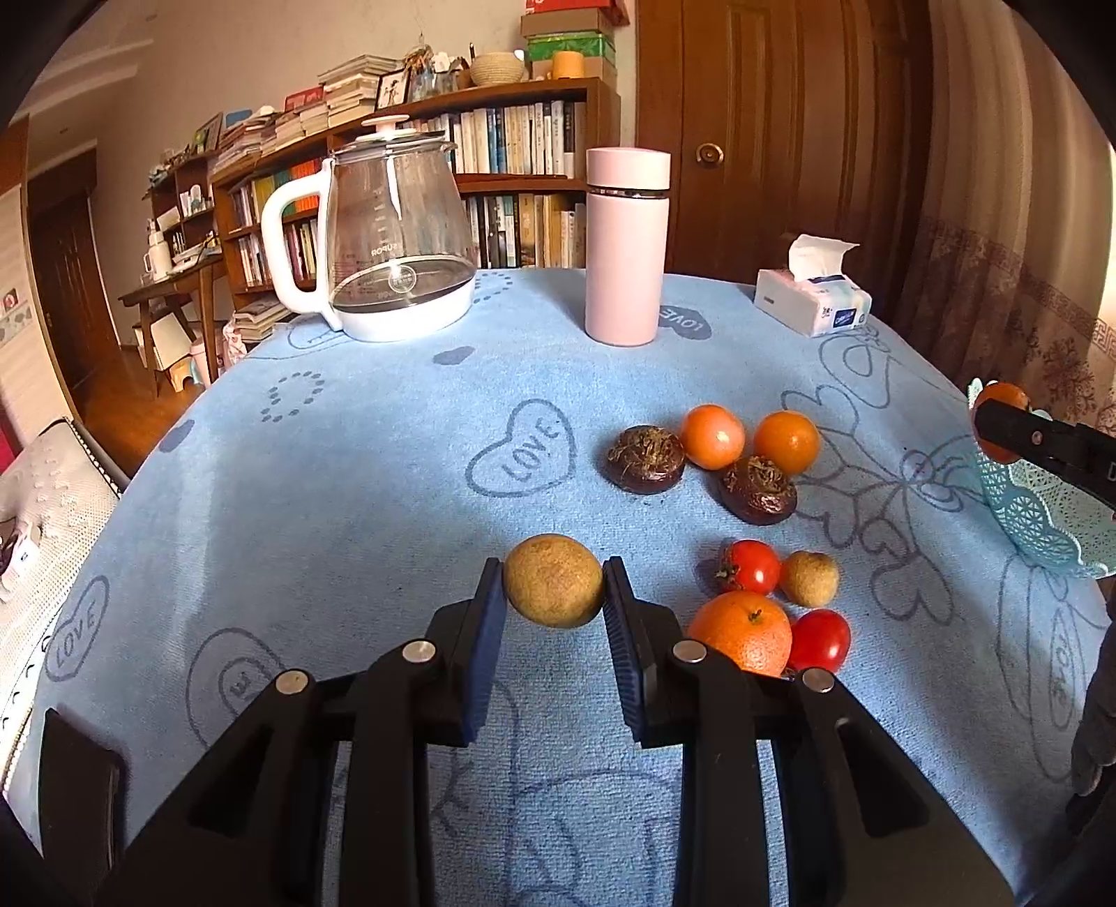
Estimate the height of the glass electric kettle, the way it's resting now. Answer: Approximately 17.1 centimetres
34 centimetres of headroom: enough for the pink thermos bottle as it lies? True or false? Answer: True
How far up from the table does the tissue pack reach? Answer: Approximately 8.5 centimetres
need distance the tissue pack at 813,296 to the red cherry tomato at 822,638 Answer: Approximately 36.1 centimetres
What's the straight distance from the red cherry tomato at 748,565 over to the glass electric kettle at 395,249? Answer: Approximately 33.9 centimetres
